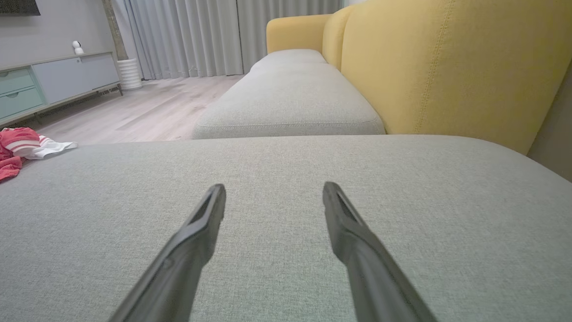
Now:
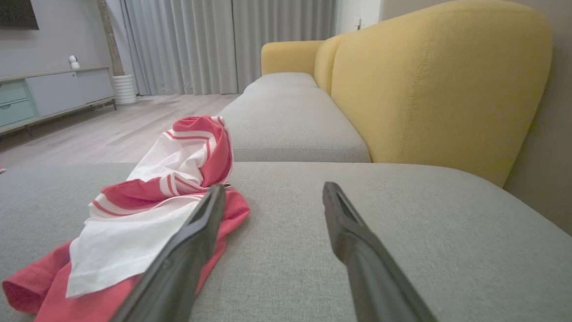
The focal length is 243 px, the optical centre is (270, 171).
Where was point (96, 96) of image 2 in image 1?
[101, 81]
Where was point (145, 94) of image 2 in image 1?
[150, 78]
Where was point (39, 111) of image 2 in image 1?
[46, 99]
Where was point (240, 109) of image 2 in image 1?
[248, 86]
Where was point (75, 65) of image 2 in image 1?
[78, 50]
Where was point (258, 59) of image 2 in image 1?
[264, 38]
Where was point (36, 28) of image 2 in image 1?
[37, 13]
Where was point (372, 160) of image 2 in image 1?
[387, 132]
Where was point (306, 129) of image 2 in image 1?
[318, 103]
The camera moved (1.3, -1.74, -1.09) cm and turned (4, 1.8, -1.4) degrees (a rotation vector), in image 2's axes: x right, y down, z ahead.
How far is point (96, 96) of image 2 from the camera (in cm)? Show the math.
In image 1: (101, 81)
Lens distortion: small
With the camera's turn undone = (101, 81) rotated by (-4, -1.8, 1.4) degrees = (96, 94)
Disparity in y = 94 − 96 = -2 px, too small to triangulate
Depth by eye ≈ 262.2 cm
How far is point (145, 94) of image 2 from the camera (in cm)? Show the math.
In image 1: (150, 78)
Lens distortion: small
With the camera's turn undone = (150, 78) rotated by (-4, -1.8, 1.4) degrees = (146, 93)
Disparity in x = 146 − 145 = 1 px, too small to triangulate
Depth by eye ≈ 394.3 cm
